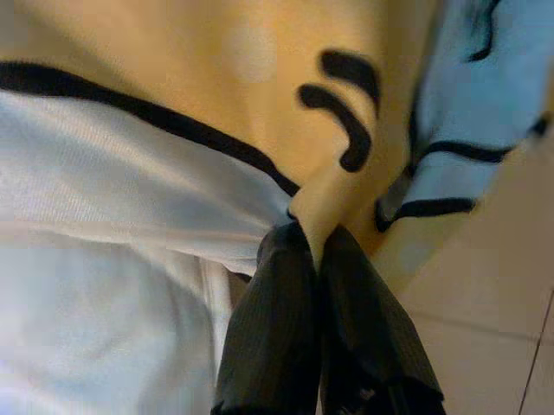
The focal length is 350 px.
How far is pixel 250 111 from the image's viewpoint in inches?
3.26

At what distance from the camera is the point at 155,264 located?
0.114 m

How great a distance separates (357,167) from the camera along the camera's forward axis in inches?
3.16

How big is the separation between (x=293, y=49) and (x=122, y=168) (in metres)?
0.047

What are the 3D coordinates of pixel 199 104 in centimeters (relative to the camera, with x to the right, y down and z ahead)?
(-1.9, -2.4, 8.1)

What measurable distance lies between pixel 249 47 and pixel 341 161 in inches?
1.27

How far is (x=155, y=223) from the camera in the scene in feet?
0.287

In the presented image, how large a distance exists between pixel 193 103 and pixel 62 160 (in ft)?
0.103

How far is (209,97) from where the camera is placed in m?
0.080

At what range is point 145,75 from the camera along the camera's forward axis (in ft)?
0.252

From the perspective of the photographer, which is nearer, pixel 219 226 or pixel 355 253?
pixel 355 253

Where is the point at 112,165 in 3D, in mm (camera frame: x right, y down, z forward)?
(-38, -10, 79)

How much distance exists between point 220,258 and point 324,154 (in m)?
0.042

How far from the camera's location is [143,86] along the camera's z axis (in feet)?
0.255

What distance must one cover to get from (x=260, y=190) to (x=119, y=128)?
36 millimetres

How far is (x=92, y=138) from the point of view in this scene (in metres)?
0.075

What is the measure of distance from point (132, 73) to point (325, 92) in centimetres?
4.2

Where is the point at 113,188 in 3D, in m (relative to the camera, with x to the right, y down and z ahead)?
(-0.038, -0.005, 0.081)

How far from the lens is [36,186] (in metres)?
0.078
